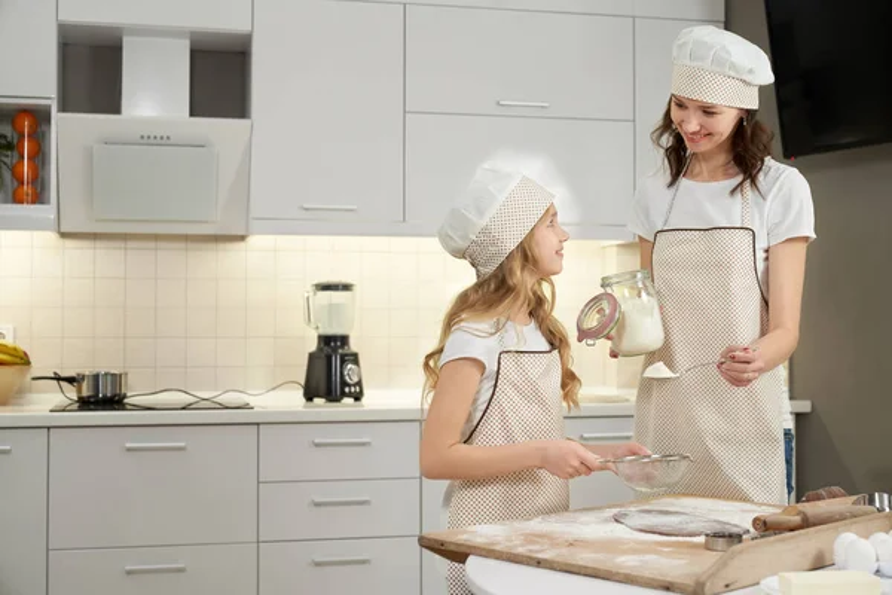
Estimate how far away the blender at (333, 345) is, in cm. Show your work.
Opposite edges: (334, 281), (333, 402)
Real size ≈ 38.4 cm
Size in pixels = √((334 − 333)² + (402 − 281)²) = 121 px
Focal length ≈ 1180 px
Depth = focal length × real size ÷ size in pixels = 1180 × 38.4 ÷ 121 = 374.5 cm
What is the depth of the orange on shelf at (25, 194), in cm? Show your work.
Opposite edges: (12, 194), (38, 194)
Real size ≈ 8.2 cm
Size in pixels = 38 − 12 = 26 px
Depth = focal length × real size ÷ size in pixels = 1180 × 8.2 ÷ 26 = 372.2 cm
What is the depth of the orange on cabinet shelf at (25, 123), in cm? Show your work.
Opposite edges: (11, 123), (38, 123)
Real size ≈ 8.4 cm
Size in pixels = 38 − 11 = 27 px
Depth = focal length × real size ÷ size in pixels = 1180 × 8.4 ÷ 27 = 367.1 cm
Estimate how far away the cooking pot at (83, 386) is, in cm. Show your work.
Opposite edges: (31, 380), (127, 380)
Real size ≈ 29.3 cm
Size in pixels = 127 − 31 = 96 px
Depth = focal length × real size ÷ size in pixels = 1180 × 29.3 ÷ 96 = 360.1 cm
